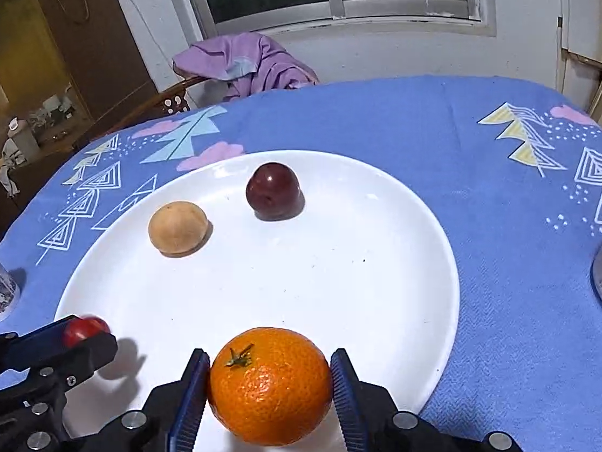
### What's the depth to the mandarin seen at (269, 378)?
4.0 in

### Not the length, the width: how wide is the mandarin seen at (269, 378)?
1.7 in

